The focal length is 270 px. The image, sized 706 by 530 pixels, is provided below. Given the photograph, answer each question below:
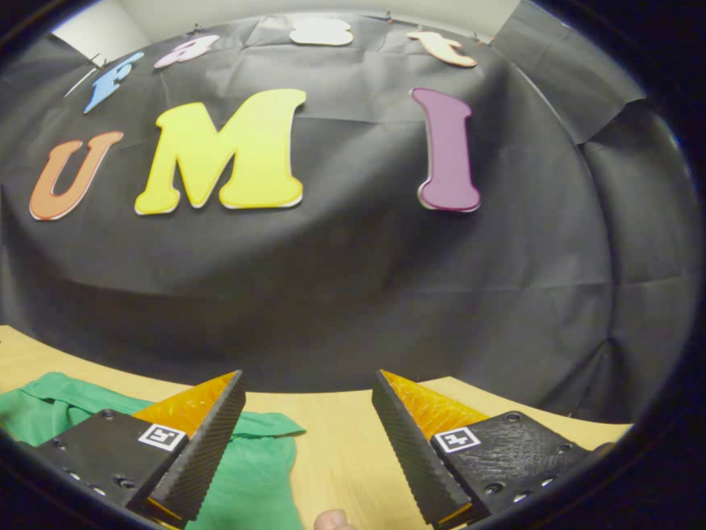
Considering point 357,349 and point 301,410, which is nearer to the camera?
point 301,410

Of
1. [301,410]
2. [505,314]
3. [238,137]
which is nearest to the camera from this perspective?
[301,410]

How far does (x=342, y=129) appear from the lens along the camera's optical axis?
0.425 meters

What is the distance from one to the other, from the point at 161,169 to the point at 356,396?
0.605m

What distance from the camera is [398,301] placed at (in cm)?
43.5

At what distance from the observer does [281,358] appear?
1.295 feet

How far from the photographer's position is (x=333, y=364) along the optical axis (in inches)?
16.19

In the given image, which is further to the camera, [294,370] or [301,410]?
[294,370]

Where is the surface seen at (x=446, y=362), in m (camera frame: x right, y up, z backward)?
(0.188, -0.212, -0.447)

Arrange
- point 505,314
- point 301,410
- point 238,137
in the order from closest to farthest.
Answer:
1. point 301,410
2. point 238,137
3. point 505,314

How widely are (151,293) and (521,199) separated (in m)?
0.754

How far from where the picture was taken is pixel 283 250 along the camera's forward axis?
1.295 ft

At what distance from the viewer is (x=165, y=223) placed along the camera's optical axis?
1.186 feet

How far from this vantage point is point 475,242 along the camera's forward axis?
453 mm

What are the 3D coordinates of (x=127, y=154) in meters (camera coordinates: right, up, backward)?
(-0.486, 0.286, -0.357)

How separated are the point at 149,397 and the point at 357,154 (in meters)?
0.583

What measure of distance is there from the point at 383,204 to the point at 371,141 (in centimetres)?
14.0

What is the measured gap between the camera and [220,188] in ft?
1.270

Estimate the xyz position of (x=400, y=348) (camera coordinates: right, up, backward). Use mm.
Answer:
(89, -166, -434)

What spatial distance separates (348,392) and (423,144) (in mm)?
538

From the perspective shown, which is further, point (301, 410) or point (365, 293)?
point (365, 293)

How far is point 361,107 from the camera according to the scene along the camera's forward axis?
0.437m

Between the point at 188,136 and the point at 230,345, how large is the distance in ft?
1.540
